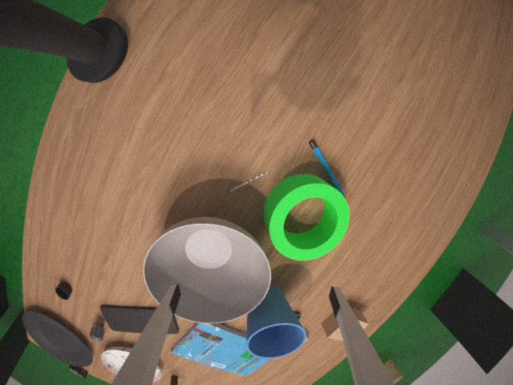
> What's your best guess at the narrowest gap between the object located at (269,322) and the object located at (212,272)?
about 2 cm
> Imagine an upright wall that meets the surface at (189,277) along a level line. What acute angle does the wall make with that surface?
about 45 deg
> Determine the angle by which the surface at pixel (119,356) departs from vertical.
about 90 deg
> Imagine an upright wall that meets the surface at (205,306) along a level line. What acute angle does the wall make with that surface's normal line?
about 69 deg
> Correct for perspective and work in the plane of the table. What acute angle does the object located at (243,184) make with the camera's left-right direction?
about 25 deg
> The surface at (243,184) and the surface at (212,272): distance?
about 15 cm
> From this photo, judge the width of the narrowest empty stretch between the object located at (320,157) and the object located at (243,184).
about 7 cm
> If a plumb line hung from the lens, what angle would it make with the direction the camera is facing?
about 20 deg
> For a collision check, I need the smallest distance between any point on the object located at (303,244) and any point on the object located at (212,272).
about 2 cm
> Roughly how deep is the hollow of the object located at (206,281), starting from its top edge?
about 7 cm
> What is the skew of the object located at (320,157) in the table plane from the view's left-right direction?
about 55 deg
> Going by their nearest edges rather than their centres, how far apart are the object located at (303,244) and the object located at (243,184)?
about 2 cm
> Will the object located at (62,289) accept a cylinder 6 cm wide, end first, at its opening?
no
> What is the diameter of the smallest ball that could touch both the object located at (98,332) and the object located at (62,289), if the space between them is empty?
about 7 cm
